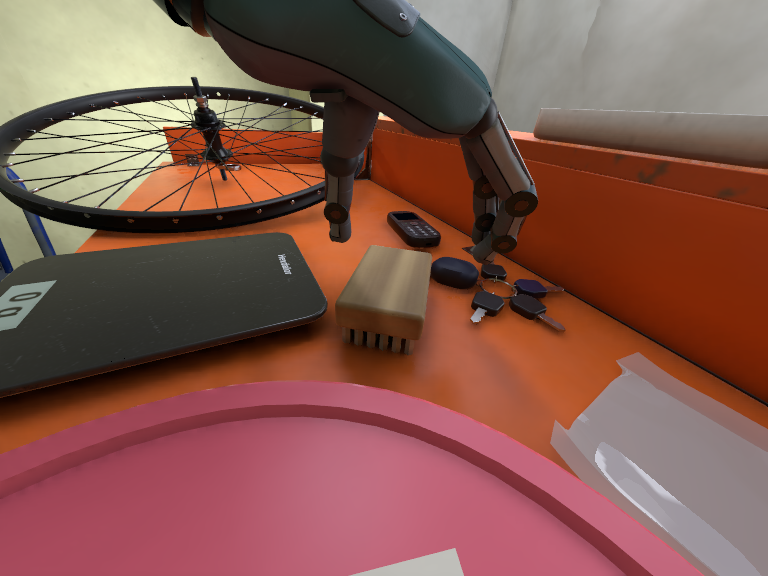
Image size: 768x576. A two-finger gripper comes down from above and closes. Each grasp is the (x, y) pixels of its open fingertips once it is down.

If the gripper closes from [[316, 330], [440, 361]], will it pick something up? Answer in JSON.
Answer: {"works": false, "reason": "off_balance"}

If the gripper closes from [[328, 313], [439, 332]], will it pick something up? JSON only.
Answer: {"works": true}

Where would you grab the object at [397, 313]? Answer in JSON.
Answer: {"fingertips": [[329, 318], [437, 305]]}

